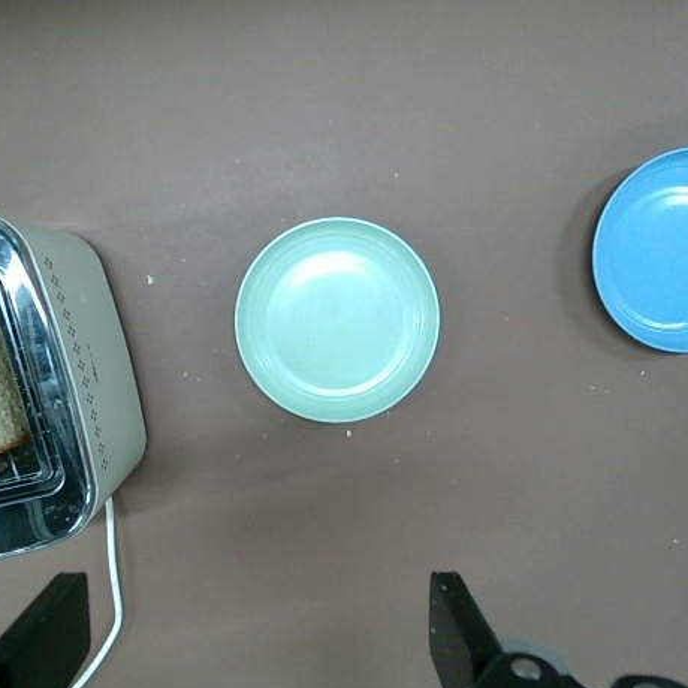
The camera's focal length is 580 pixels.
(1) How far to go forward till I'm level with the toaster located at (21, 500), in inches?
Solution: That'd be 9.8 in.
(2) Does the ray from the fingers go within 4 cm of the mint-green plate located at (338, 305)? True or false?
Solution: False.
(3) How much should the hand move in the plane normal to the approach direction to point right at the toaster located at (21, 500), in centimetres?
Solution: Aligning the claw with the toaster located at (21, 500) in the end effector's frame takes 19.0 cm to the left and 5.8 cm down.
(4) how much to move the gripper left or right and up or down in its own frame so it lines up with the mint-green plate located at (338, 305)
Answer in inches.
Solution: Shift 2.0 in to the right and 3.3 in up.
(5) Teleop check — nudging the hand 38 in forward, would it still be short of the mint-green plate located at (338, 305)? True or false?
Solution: False.
